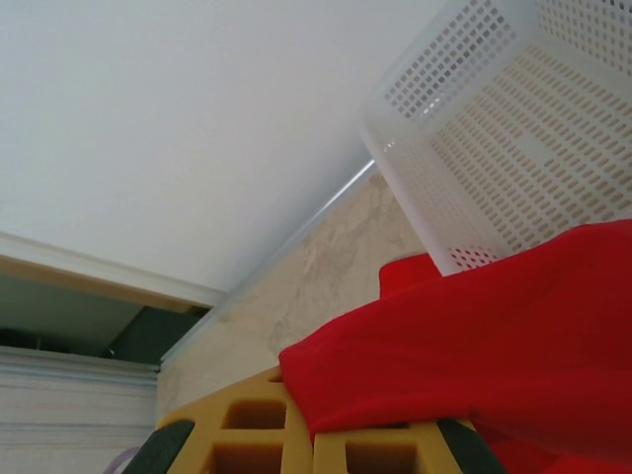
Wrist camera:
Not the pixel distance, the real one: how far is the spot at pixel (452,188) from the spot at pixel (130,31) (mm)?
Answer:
457
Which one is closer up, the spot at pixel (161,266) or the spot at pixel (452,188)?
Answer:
spot at pixel (452,188)
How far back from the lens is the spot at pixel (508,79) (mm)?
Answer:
490
